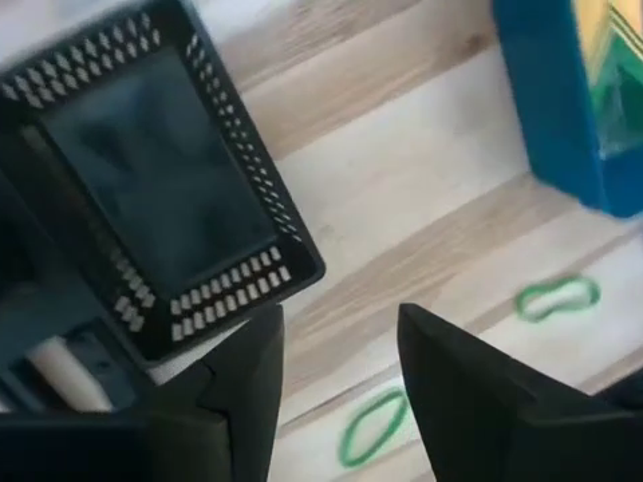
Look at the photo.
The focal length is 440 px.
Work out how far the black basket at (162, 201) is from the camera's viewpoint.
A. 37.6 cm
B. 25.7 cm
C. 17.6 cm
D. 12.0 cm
B. 25.7 cm
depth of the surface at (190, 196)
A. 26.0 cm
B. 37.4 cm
A. 26.0 cm
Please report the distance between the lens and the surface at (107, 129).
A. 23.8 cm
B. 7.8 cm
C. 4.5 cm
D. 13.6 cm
A. 23.8 cm
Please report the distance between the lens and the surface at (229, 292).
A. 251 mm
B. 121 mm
A. 251 mm
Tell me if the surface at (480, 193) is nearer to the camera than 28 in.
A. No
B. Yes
B. Yes
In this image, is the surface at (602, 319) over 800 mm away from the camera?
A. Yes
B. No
B. No
